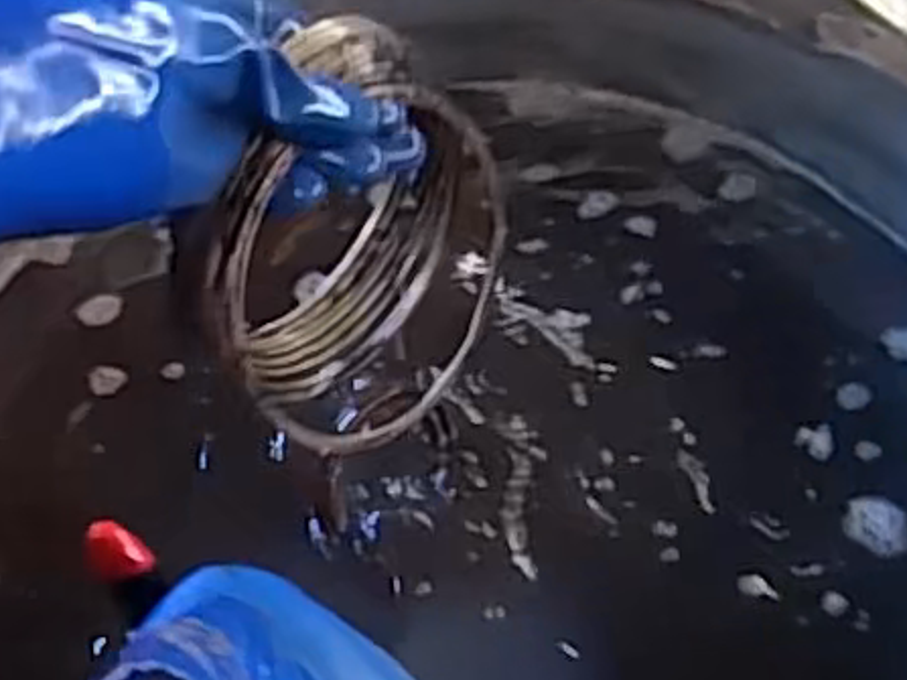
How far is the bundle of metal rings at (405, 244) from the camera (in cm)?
56.8
